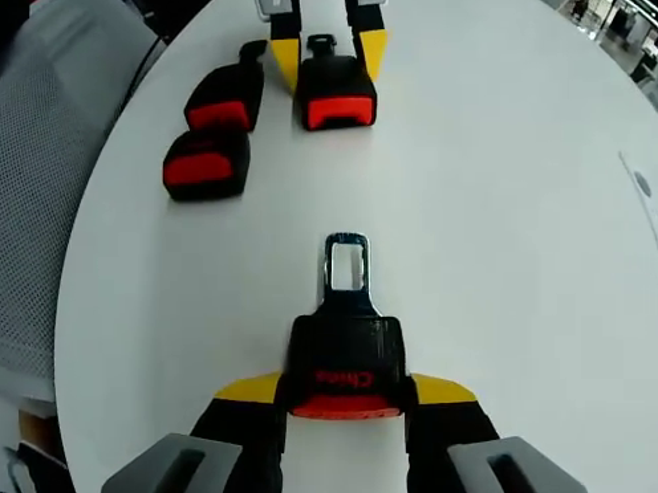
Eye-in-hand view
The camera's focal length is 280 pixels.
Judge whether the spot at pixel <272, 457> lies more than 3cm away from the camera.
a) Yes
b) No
a) Yes
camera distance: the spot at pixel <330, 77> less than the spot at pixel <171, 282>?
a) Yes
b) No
b) No
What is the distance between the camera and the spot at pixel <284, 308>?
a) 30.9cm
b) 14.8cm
b) 14.8cm
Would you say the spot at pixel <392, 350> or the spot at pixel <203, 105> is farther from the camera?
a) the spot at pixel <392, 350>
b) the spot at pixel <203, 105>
b) the spot at pixel <203, 105>
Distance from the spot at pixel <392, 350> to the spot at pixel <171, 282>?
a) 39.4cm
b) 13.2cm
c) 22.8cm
b) 13.2cm
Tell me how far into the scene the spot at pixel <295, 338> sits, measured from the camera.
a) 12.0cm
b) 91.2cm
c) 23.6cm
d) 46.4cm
a) 12.0cm
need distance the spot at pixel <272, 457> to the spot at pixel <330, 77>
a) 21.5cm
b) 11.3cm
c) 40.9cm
a) 21.5cm
